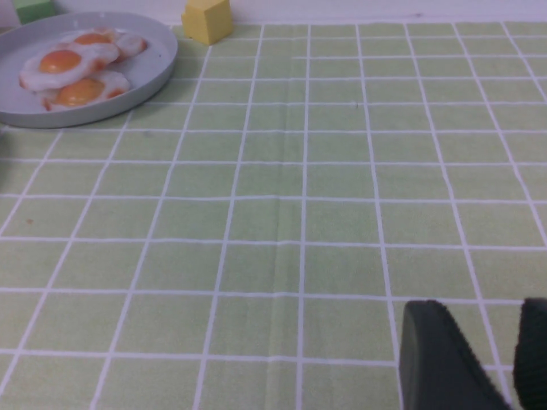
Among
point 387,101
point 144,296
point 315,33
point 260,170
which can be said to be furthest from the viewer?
point 315,33

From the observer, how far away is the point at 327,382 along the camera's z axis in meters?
0.247

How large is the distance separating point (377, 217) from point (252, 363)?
0.127m

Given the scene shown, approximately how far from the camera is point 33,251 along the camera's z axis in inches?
12.44

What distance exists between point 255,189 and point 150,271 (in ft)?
0.302

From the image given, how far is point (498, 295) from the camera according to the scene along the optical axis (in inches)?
11.05

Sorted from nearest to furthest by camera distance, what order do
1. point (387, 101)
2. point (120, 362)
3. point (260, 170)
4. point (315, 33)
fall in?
point (120, 362)
point (260, 170)
point (387, 101)
point (315, 33)

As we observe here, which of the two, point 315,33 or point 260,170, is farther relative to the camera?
point 315,33

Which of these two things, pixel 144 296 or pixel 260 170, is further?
pixel 260 170

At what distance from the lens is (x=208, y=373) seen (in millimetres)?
252

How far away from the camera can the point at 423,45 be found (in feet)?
1.622

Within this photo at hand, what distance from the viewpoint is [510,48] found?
482mm

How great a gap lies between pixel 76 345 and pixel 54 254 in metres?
0.071

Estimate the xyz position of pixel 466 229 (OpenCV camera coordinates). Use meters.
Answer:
(0.118, 0.015, 0.317)

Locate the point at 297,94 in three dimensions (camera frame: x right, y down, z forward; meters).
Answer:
(0.020, -0.093, 0.438)

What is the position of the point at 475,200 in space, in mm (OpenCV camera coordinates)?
(131, -3, 336)

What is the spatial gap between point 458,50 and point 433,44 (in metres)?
0.025

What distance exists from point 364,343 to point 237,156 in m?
0.174

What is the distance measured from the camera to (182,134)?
0.403m

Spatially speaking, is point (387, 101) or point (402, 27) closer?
point (387, 101)

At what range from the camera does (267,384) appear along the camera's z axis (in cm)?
24.7

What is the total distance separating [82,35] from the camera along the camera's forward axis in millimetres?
516

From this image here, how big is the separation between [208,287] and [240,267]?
2.2cm
